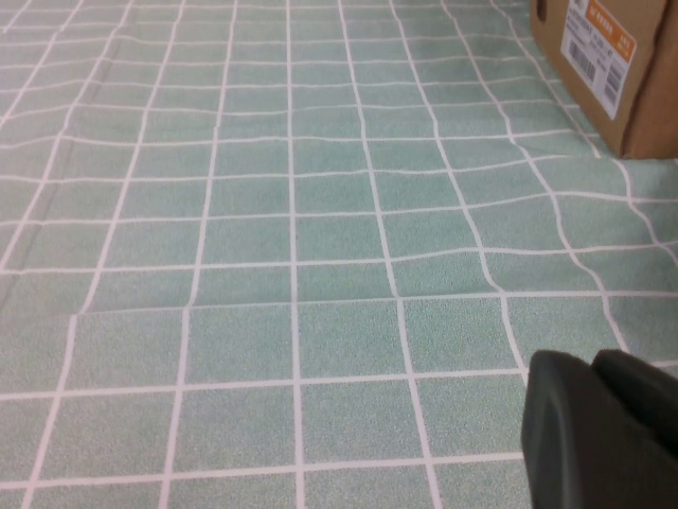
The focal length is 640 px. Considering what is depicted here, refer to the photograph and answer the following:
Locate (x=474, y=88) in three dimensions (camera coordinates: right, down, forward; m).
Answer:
(0.100, -0.126, 0.465)

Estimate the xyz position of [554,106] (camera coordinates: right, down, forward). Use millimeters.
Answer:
(151, -108, 444)

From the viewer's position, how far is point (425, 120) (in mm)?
430

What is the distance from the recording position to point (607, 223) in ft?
1.131

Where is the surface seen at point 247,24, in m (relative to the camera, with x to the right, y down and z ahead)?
(-0.076, -0.206, 0.557)

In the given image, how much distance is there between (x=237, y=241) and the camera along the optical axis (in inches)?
13.17

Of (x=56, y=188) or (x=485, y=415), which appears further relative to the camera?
(x=56, y=188)

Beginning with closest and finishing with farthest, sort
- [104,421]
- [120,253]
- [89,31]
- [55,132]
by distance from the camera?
[104,421]
[120,253]
[55,132]
[89,31]

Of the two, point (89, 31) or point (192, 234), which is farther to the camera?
point (89, 31)

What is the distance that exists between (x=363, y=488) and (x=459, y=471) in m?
0.036

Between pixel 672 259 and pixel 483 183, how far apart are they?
106 mm

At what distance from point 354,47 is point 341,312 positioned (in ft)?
0.986

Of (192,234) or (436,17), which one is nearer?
(192,234)

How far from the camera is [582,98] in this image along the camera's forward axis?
441mm

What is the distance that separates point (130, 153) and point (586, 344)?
11.19 inches

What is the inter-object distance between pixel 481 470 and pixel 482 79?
32.6 centimetres

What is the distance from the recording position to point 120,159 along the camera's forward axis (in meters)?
0.394

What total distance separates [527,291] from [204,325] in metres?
0.152

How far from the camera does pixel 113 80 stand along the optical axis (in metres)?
0.475

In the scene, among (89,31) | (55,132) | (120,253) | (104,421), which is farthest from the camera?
(89,31)

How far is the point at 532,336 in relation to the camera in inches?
11.17

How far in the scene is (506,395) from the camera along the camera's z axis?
0.260 m

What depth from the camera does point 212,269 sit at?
31.8 cm
